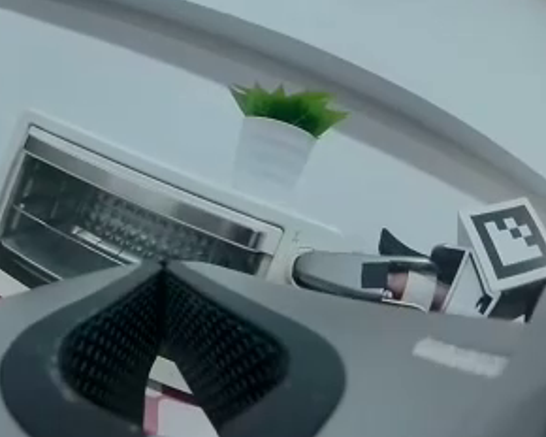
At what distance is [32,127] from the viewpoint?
24.6 cm

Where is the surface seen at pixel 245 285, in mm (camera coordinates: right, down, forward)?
(-9, 24, 106)

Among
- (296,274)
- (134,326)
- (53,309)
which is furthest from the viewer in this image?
(296,274)

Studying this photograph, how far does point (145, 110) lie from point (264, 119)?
63.1cm

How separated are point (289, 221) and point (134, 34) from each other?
2.882 feet

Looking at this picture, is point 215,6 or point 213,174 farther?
point 213,174

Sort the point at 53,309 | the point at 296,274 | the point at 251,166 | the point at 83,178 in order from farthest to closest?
the point at 251,166 → the point at 83,178 → the point at 296,274 → the point at 53,309

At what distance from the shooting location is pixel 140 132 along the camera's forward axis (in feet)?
2.640

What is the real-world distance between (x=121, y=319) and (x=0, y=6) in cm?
137.6

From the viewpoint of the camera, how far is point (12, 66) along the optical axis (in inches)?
24.47

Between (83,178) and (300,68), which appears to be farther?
(300,68)

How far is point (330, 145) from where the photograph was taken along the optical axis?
988mm

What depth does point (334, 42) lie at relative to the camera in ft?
2.568

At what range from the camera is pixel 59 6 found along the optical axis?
64.0 cm

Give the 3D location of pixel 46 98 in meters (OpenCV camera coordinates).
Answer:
(-0.749, -0.375, 0.688)

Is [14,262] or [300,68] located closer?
[14,262]

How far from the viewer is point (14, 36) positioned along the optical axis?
60.0 cm

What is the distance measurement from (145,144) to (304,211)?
558mm

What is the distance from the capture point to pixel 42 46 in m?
0.648

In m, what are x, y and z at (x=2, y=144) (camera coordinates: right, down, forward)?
(-0.907, -0.201, 0.658)

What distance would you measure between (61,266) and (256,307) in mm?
361

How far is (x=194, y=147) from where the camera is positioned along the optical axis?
33.89 inches

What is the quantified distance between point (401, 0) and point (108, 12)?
106.5 cm
